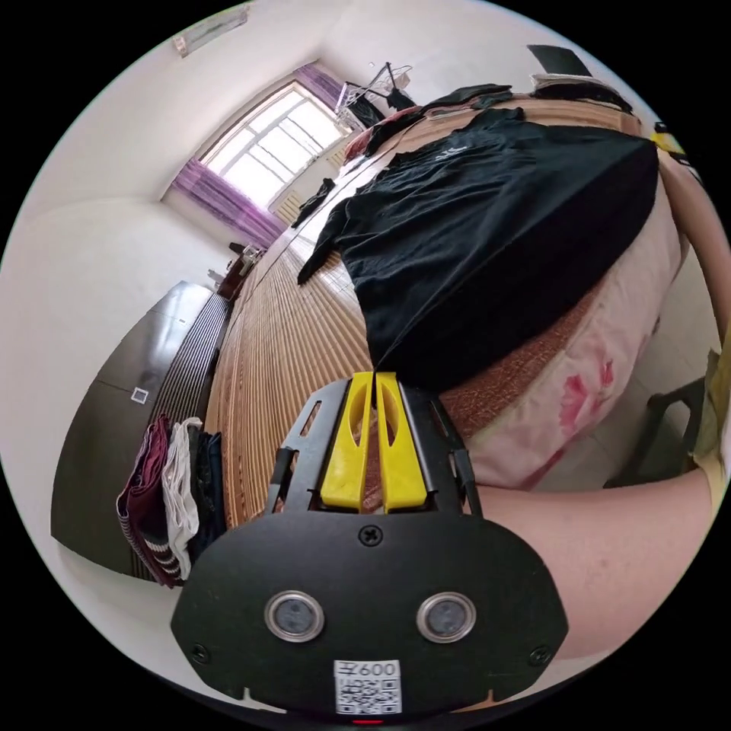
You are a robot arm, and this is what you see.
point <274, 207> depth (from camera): 364.3 centimetres
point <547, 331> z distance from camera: 14.6 centimetres
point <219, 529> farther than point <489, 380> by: 17.2 centimetres
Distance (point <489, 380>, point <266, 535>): 18.3 centimetres
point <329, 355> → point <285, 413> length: 12.6 centimetres
